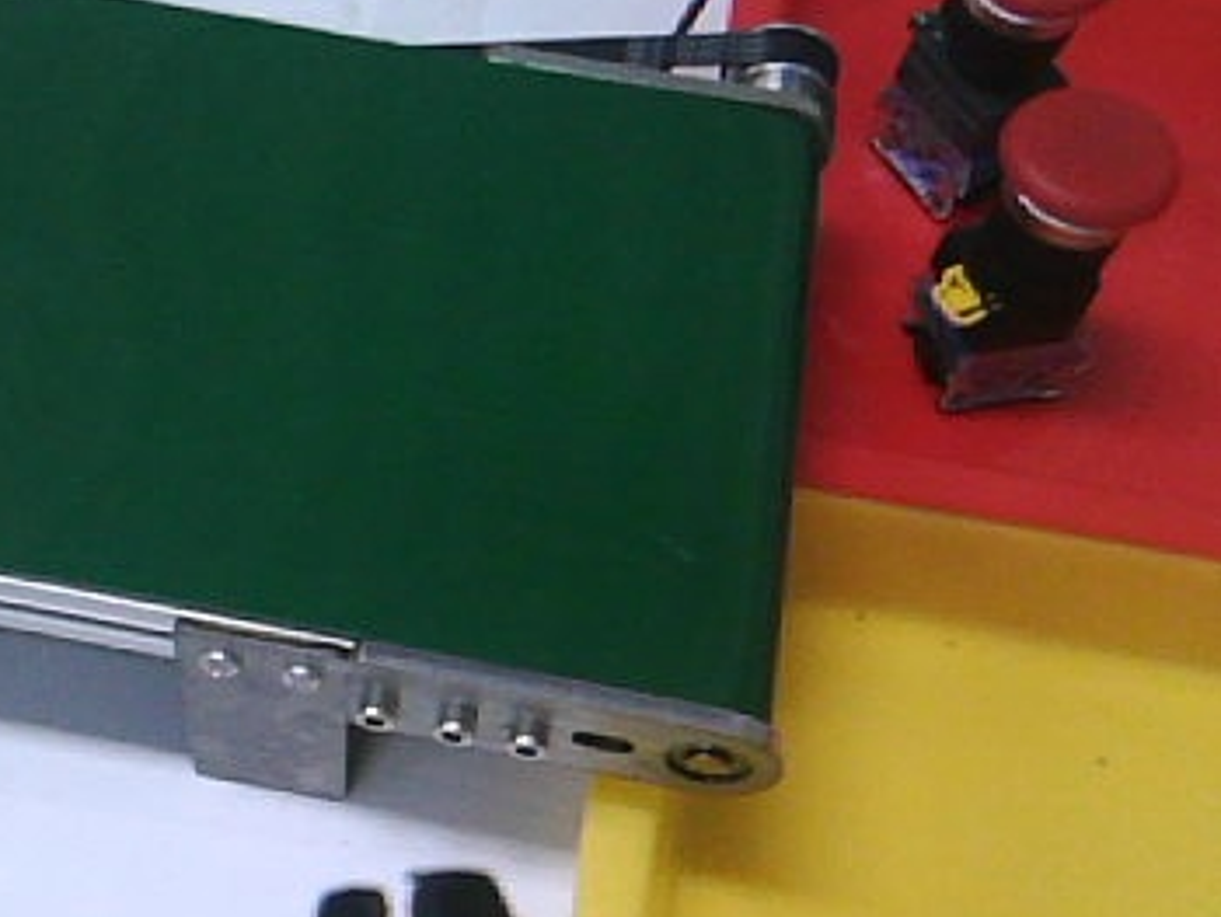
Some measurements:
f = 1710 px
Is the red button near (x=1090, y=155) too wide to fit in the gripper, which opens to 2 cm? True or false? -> true
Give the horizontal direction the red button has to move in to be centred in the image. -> left
